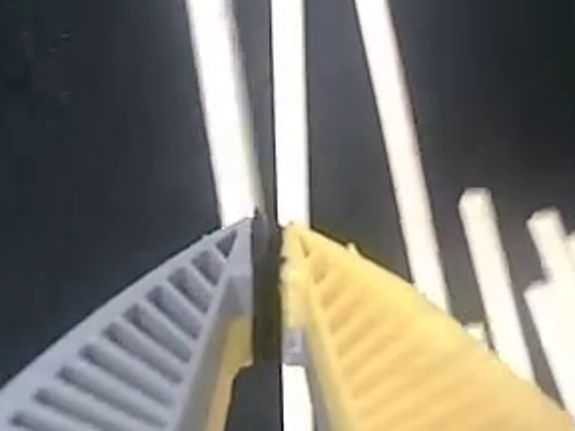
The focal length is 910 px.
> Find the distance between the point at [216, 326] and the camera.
11.3 cm
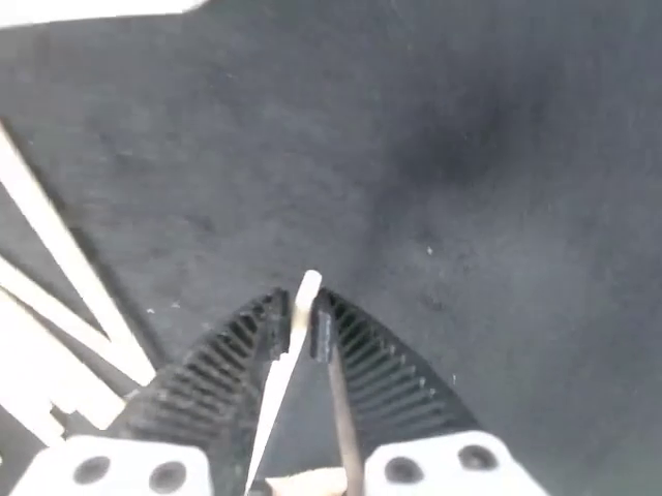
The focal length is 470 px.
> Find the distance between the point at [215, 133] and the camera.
14.8 cm
